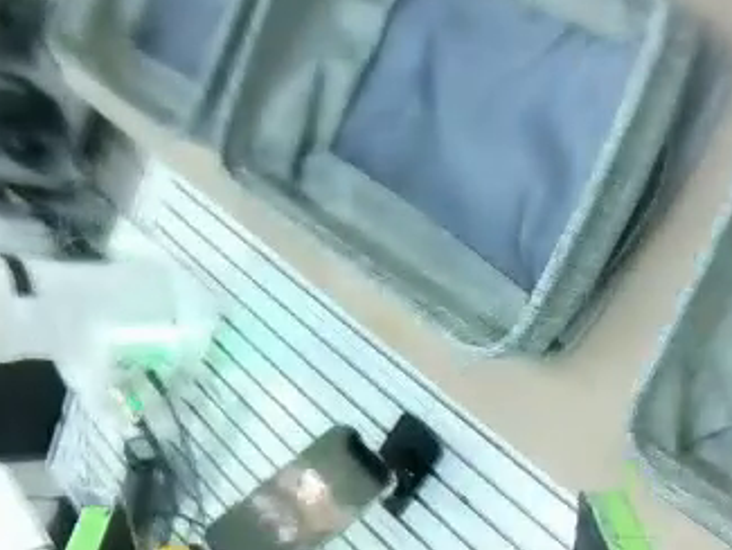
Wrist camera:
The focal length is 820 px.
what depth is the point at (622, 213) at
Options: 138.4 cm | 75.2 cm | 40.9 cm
40.9 cm
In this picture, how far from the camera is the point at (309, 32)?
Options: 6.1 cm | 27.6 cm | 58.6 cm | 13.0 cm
58.6 cm
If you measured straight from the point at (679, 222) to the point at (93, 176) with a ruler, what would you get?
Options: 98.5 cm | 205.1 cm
205.1 cm
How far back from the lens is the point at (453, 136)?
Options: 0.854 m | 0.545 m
0.545 m
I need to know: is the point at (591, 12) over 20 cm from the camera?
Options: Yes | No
Yes
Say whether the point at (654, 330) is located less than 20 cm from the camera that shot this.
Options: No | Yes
No
